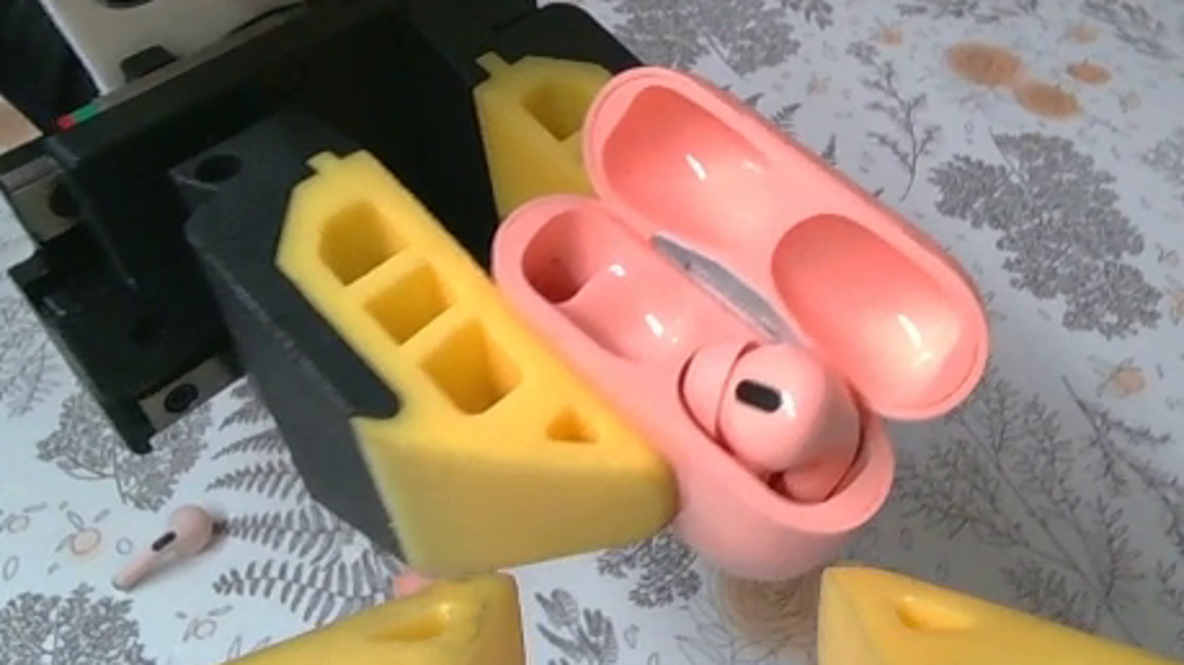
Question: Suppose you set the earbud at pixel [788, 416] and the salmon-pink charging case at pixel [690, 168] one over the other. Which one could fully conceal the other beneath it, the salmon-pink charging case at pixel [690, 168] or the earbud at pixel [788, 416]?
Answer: the salmon-pink charging case

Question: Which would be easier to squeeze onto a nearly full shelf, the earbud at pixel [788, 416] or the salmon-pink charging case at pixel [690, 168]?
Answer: the earbud

